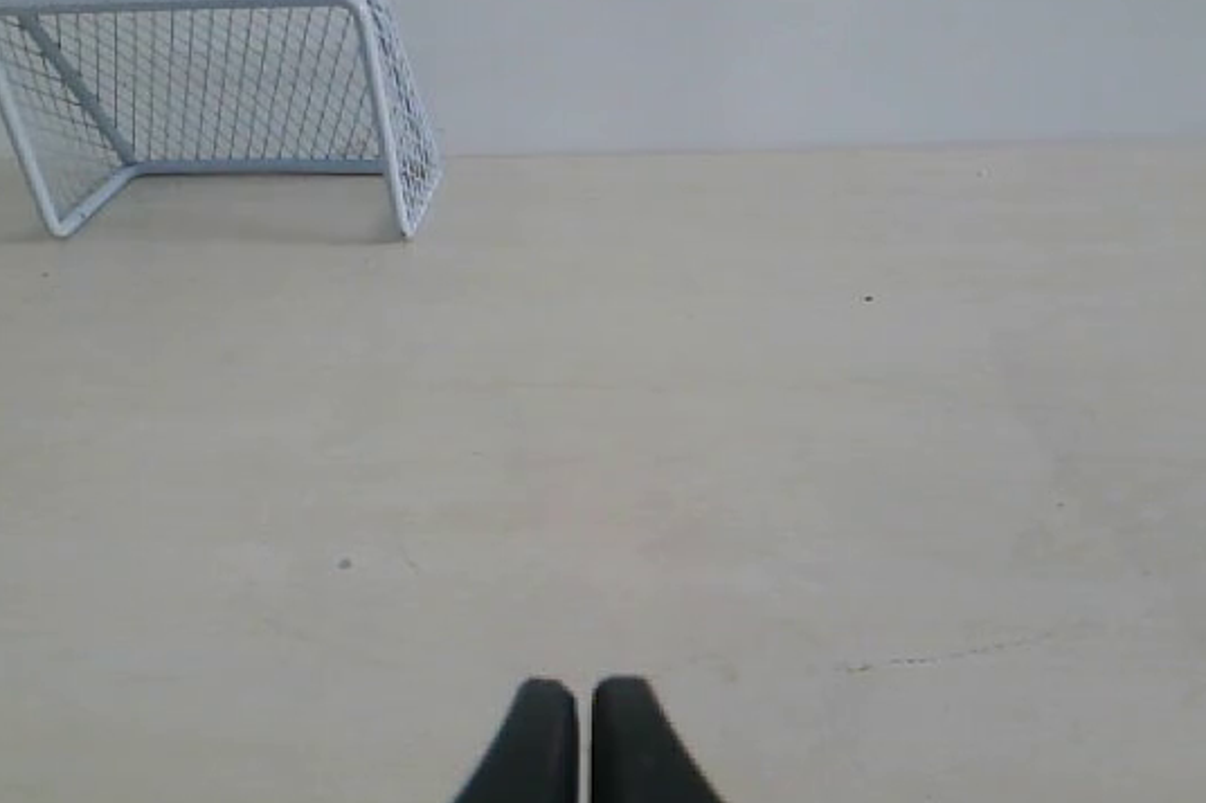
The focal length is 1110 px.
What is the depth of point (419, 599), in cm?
37.8
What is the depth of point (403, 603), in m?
0.38
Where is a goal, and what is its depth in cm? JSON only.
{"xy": [120, 88], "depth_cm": 64.7}
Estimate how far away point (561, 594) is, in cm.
37.5
